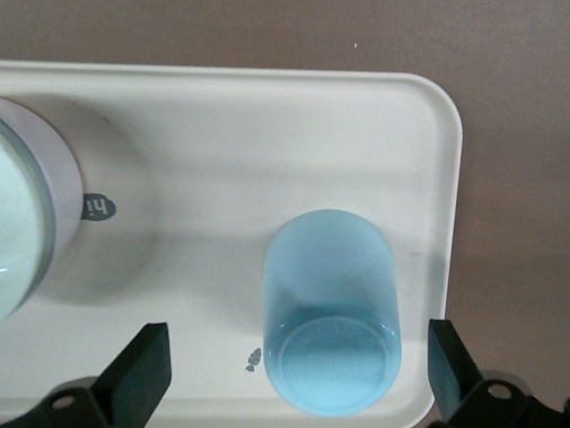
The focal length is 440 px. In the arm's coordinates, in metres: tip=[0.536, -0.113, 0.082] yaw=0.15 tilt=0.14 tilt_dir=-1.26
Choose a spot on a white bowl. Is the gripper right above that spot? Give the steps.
White bowl: at (23, 181)
Where the gripper would land: (301, 329)
Offset right in the picture ≈ -0.114 m
Offset up in the picture ≈ 0.053 m
Picture right, in the arm's axes = (cos(yaw), sin(yaw)) = (cos(0.15), sin(0.15)) = (0.989, 0.149)
Picture up, in the arm's axes = (-sin(yaw), cos(yaw)) = (-0.149, 0.989)
Move = offset right * picture right + offset up * picture up = -0.114 * (0.989, 0.149) + 0.053 * (-0.149, 0.989) = (-0.121, 0.035) m
New position = tip + move = (0.536, -0.113) + (-0.121, 0.035) = (0.415, -0.078) m
Length of the move = sqrt((-0.121)^2 + 0.035^2) = 0.126 m
Lined up (within 0.02 m)? 0.126 >= 0.02, so no
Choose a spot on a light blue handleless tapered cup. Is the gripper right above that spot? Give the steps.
Light blue handleless tapered cup: at (331, 299)
Where the gripper would land: (301, 329)
Offset right in the picture ≈ 0.011 m
Offset up in the picture ≈ 0.007 m
Picture right, in the arm's axes = (cos(yaw), sin(yaw)) = (cos(0.15), sin(0.15)) = (0.989, 0.149)
Picture up, in the arm's axes = (-sin(yaw), cos(yaw)) = (-0.149, 0.989)
Move = offset right * picture right + offset up * picture up = 0.011 * (0.989, 0.149) + 0.007 * (-0.149, 0.989) = (0.010, 0.009) m
New position = tip + move = (0.536, -0.113) + (0.010, 0.009) = (0.546, -0.104) m
Length of the move = sqrt(0.010^2 + 0.009^2) = 0.013 m
Lined up (within 0.02 m)? 0.013 < 0.02, so yes
